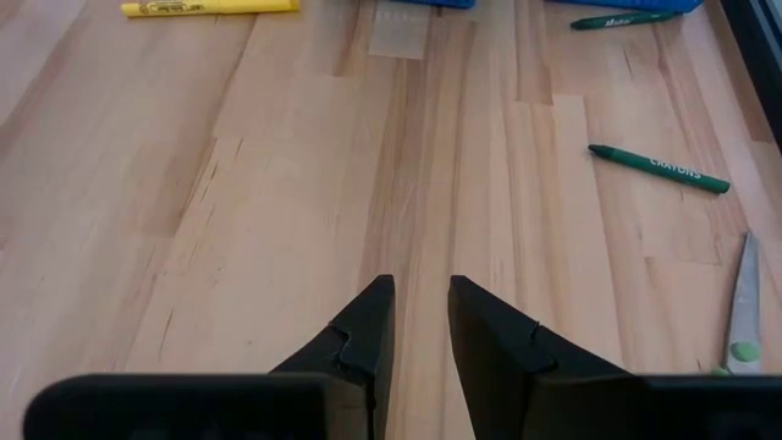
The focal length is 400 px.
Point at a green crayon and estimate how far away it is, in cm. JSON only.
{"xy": [682, 175], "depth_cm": 25.5}
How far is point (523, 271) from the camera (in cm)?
22.7
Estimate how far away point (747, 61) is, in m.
0.308
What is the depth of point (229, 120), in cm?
26.8
